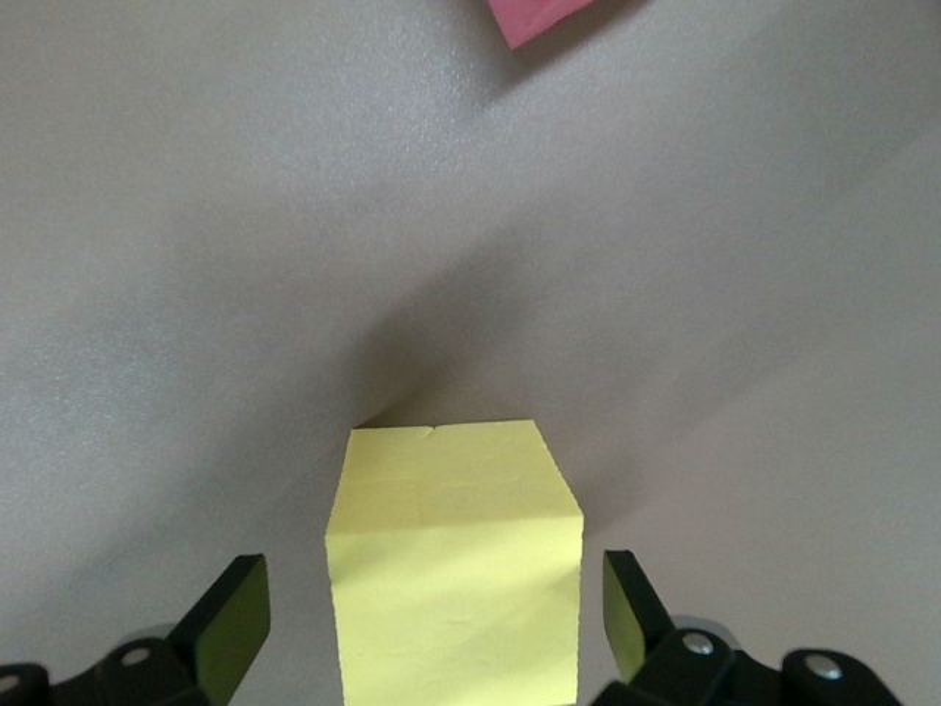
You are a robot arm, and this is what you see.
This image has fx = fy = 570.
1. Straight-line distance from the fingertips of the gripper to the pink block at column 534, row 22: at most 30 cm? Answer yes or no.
yes
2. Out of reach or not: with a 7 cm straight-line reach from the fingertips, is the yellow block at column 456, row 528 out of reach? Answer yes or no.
no
